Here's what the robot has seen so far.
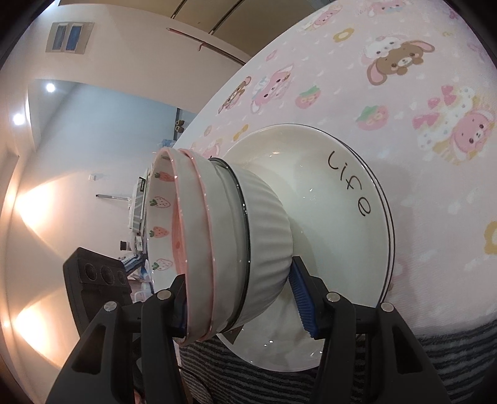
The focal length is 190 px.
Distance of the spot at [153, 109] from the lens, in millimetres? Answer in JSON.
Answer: {"result_mm": 2800}
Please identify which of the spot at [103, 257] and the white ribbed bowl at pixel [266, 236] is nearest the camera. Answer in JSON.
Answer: {"result": "white ribbed bowl at pixel [266, 236]"}
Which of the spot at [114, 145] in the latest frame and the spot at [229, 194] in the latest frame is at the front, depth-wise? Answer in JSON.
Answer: {"result": "spot at [229, 194] in the latest frame"}
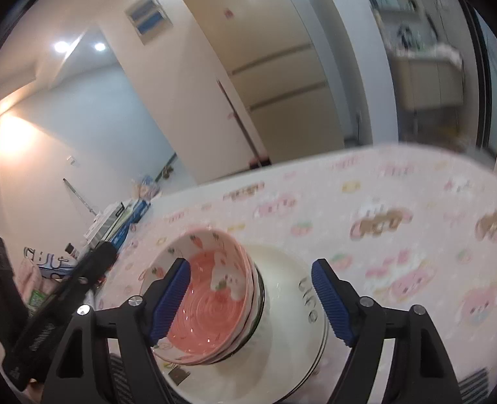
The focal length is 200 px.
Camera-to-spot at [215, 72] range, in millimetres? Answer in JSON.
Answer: {"result_mm": 1329}
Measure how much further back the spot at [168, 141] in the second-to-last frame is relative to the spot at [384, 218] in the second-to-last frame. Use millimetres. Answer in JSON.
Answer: {"result_mm": 2613}
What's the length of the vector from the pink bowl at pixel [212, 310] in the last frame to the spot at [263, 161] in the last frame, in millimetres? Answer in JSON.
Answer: {"result_mm": 1499}
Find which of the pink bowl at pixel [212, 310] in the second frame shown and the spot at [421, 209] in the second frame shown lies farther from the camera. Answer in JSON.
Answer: {"result": "spot at [421, 209] in the second frame shown"}
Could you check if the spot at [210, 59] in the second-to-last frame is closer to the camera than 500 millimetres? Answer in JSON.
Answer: {"result": false}
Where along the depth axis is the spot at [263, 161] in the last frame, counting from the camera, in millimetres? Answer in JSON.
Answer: {"result_mm": 1600}
